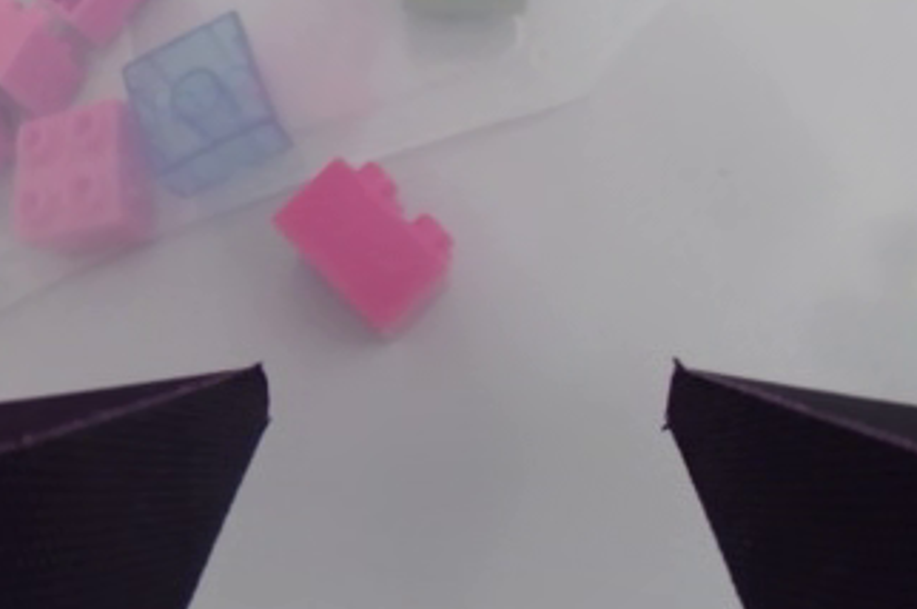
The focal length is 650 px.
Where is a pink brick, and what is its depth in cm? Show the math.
Position in the image: (374, 251)
Opposite edges: (311, 182), (428, 298)
Size in pixels = √((428 − 311)² + (298 − 182)²) = 165 px
Real size ≈ 3.2 cm
Depth = focal length × real size / size in pixels = 650 × 3.2 / 165 = 12.6 cm
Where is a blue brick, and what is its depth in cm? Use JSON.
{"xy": [197, 98], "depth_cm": 13.7}
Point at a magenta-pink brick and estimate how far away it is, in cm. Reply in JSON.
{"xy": [84, 183], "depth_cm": 13.1}
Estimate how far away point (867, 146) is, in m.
0.164
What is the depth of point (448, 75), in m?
0.165
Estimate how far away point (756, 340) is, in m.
0.150
